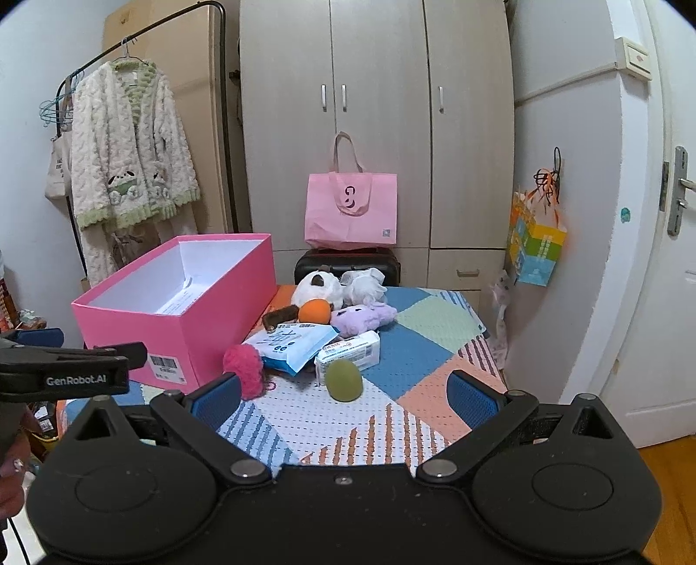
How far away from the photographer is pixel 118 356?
0.504 ft

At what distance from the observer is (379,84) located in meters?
0.981

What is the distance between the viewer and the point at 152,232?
1338 millimetres

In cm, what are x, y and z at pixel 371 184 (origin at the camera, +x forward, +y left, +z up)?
(107.7, -10.0, 41.3)

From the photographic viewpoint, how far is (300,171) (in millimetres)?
1147

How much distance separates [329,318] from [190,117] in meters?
1.273

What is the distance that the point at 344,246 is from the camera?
112.9cm

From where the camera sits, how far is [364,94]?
1.001m

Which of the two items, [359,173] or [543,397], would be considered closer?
[543,397]

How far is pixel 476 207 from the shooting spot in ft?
3.859

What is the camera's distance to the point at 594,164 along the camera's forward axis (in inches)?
22.81

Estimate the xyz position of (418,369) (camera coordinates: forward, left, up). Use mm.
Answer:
(384, -92, -81)

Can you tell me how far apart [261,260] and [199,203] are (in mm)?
1048

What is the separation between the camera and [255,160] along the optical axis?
1133mm

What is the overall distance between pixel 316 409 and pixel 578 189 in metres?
0.863

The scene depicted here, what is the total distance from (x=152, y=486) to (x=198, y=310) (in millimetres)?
308

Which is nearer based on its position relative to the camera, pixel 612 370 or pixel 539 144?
pixel 612 370

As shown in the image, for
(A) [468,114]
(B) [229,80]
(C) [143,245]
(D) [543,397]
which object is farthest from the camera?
(C) [143,245]

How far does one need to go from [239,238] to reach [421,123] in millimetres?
877

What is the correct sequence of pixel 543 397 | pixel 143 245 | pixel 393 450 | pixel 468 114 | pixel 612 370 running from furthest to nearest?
pixel 143 245 → pixel 468 114 → pixel 543 397 → pixel 612 370 → pixel 393 450

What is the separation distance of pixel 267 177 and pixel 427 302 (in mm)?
896

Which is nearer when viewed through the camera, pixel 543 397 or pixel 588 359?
pixel 588 359

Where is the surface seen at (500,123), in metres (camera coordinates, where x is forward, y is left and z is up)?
(1.009, -0.611, 0.699)
